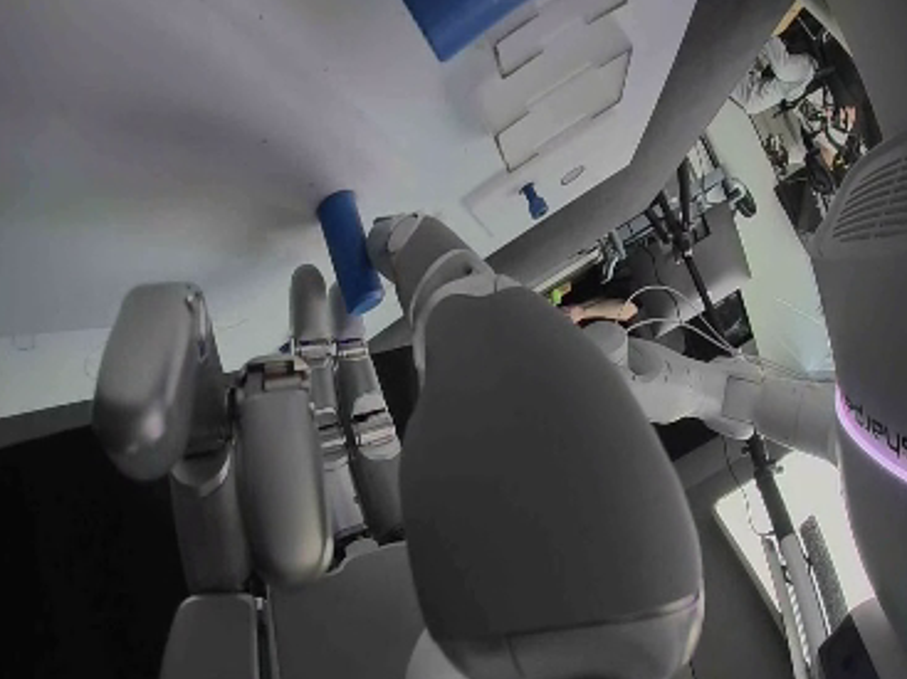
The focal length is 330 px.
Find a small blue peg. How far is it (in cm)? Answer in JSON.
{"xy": [347, 248], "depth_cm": 11.9}
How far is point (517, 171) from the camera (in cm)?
19.1
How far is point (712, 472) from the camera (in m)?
1.964
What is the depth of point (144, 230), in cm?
8.8
